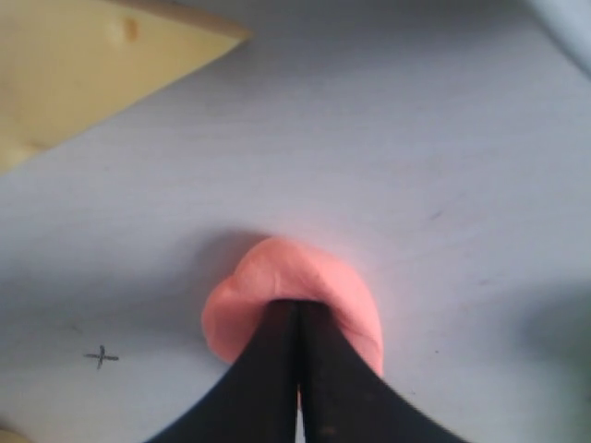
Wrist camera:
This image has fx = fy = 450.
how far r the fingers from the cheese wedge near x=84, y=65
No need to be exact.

81 millimeters

